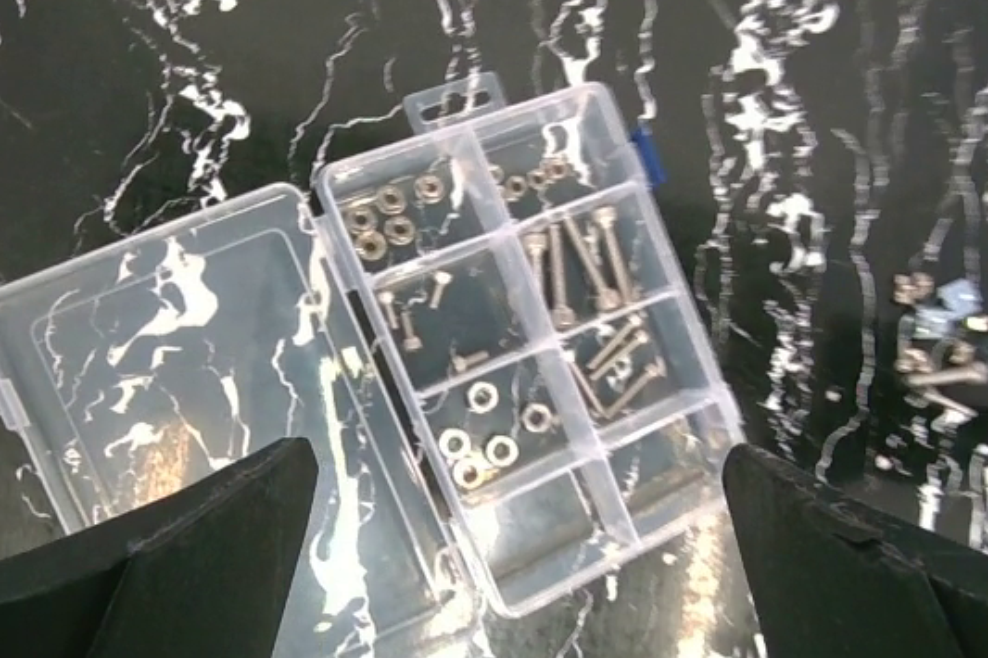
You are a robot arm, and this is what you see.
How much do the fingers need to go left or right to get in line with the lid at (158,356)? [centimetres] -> Left 15.3cm.
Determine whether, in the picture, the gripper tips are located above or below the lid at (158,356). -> Below.
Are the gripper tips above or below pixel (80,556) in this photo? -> Above.
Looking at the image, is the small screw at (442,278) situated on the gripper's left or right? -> Left.
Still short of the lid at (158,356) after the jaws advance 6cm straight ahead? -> Yep.
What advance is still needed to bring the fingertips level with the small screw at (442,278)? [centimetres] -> 16.4cm.
